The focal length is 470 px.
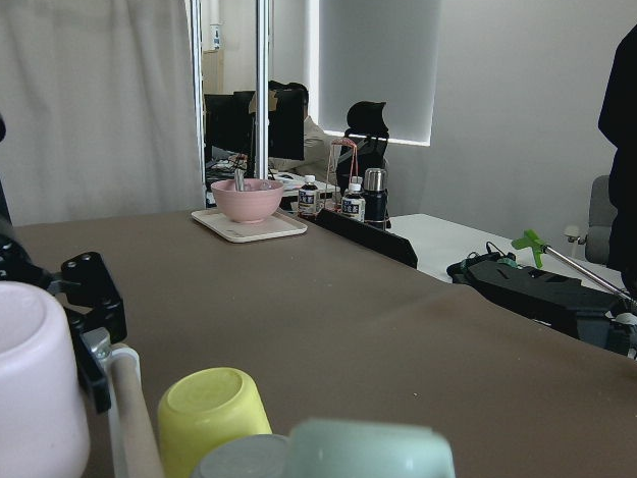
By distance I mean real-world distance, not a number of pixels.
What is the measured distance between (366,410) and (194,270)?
51.1 centimetres

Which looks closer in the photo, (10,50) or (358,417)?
(358,417)

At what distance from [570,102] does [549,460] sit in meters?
2.551

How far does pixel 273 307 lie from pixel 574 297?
1.637 feet

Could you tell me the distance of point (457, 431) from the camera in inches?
19.18

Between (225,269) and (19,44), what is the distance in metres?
1.244

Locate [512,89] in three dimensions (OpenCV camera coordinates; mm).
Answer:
(1158, -897, 2816)

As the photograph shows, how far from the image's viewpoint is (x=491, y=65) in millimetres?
2913

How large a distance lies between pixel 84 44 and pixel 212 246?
3.637 ft

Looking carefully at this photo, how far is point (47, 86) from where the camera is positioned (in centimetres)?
161.3

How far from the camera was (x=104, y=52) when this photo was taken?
1715mm

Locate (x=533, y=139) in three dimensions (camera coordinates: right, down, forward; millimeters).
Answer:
(1248, -580, 2735)

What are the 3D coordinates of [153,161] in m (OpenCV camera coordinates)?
(-0.656, -0.308, 1.870)

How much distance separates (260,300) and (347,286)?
164mm

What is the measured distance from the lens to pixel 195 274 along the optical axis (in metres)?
0.892

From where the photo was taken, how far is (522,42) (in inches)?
107.24

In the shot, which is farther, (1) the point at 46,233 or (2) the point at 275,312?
(1) the point at 46,233

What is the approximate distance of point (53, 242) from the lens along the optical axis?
106.2 centimetres

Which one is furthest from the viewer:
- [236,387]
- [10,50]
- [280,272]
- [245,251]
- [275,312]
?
[10,50]

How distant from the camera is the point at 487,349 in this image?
0.654 m

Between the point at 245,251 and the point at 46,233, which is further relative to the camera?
the point at 46,233

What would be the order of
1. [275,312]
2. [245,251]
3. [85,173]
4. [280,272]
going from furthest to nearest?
[85,173] → [245,251] → [280,272] → [275,312]

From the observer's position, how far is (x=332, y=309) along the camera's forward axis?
2.511ft
